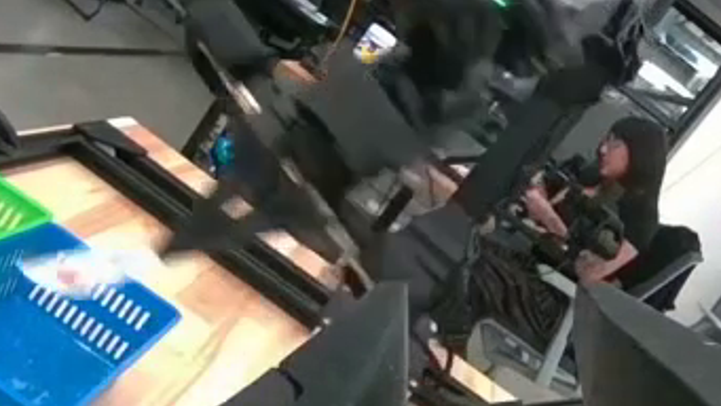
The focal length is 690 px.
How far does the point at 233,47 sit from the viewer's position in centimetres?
35.8

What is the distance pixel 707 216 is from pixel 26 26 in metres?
3.62

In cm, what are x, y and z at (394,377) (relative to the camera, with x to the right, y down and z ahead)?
(0.5, 2.2, 8.9)

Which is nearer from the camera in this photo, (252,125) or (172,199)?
(252,125)

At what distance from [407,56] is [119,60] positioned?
3.73 metres

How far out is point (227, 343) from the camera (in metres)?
0.60

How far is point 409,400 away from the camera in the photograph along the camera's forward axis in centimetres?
70.7

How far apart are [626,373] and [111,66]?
3.87 m

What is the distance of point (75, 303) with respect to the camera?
49.4 centimetres

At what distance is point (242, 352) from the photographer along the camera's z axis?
0.61 meters

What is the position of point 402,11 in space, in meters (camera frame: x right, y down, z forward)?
(0.021, -0.093, 0.332)

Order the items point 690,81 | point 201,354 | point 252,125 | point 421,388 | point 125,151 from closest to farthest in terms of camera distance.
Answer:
point 252,125 → point 201,354 → point 421,388 → point 125,151 → point 690,81

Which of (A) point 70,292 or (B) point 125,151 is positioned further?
(B) point 125,151

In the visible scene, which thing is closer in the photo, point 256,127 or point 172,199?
point 256,127

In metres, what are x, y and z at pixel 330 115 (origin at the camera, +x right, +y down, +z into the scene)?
(-0.013, -0.042, 0.331)

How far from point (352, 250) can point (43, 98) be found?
9.272ft

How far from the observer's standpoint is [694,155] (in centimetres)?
367.6

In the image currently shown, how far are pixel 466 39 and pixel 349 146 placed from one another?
79 millimetres

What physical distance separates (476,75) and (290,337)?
0.39m

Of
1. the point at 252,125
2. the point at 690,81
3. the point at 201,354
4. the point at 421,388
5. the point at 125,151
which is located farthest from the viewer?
the point at 690,81

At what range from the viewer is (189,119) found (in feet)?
12.07

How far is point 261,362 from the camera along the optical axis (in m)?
0.61

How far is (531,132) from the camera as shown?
0.63 metres
